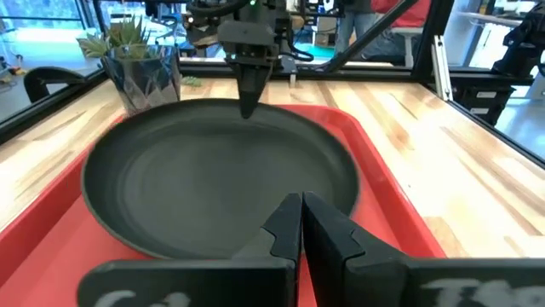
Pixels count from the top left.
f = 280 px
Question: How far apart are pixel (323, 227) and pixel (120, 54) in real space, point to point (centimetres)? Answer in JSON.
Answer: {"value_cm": 37.8}

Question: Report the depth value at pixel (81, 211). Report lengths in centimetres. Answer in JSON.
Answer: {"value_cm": 26.6}

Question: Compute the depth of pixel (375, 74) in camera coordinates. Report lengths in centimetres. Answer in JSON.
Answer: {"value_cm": 65.7}

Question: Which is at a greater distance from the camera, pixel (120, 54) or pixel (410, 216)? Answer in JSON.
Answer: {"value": "pixel (120, 54)"}

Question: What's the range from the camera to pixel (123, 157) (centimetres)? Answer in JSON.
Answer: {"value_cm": 28.2}

